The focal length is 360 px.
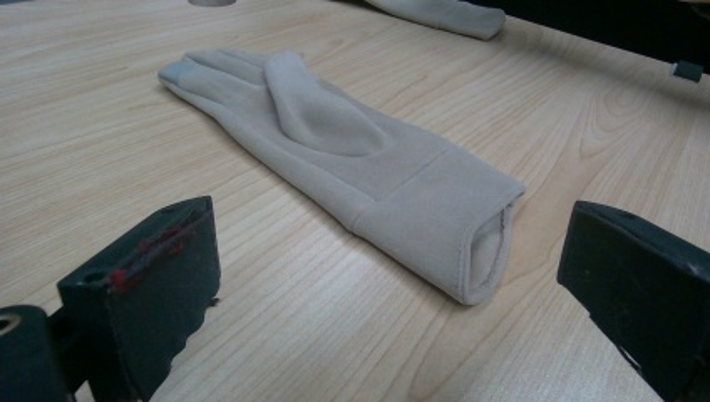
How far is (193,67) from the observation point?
239 mm

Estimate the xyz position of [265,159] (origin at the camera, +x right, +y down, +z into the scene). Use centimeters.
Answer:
(-4.7, -2.2, 19.4)

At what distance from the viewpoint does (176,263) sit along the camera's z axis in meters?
0.071

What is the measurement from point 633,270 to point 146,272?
0.296 ft

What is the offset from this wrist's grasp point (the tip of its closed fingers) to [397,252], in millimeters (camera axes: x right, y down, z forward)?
(8, 15, 41)

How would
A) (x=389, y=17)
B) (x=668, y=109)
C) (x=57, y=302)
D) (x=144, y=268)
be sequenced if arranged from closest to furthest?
(x=144, y=268) → (x=57, y=302) → (x=668, y=109) → (x=389, y=17)

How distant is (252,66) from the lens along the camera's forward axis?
241 mm

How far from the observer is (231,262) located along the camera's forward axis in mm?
147

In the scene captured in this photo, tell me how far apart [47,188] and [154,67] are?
13.3cm

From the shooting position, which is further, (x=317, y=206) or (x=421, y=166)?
(x=421, y=166)

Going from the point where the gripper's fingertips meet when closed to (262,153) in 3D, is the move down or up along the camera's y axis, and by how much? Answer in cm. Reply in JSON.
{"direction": "up", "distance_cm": 3.2}

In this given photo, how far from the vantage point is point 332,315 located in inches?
5.23

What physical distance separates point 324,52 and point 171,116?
142 mm

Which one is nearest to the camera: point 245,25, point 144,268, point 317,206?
point 144,268

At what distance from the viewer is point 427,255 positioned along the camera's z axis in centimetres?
15.1

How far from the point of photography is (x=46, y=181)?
0.171 metres

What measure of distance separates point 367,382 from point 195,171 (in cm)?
13.2

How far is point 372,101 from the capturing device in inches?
9.90

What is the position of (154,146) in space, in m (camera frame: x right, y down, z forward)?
(-0.108, -0.029, 0.197)

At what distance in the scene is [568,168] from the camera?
0.212 meters

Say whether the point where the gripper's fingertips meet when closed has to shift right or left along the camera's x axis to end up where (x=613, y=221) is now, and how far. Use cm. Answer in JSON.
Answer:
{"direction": "right", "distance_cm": 4.3}

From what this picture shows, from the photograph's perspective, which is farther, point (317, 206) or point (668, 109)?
point (668, 109)

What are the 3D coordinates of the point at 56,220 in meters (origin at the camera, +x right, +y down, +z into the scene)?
(-0.128, 0.009, 0.155)

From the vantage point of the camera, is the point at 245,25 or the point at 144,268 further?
the point at 245,25

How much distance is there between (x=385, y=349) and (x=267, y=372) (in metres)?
0.040

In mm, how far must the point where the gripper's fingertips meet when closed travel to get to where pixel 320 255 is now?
50

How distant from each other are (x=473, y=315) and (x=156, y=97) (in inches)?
8.92
